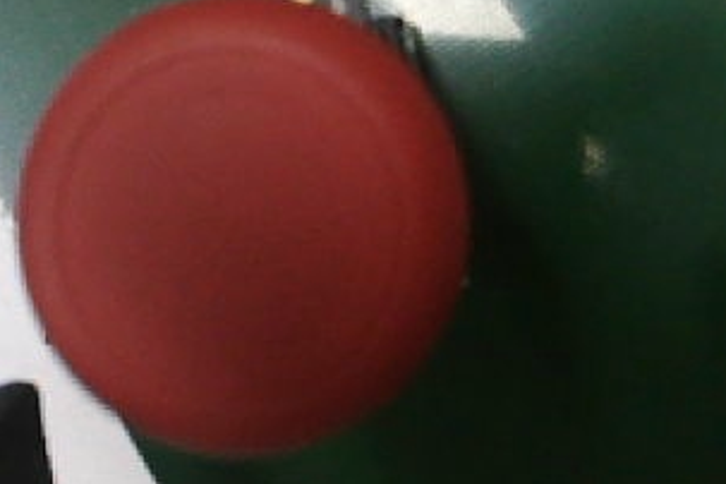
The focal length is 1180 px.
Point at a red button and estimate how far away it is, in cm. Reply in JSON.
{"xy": [243, 209], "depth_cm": 9.3}
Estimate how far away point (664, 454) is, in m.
0.17
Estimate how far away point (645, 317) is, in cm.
16.9
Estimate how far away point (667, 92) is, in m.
0.17
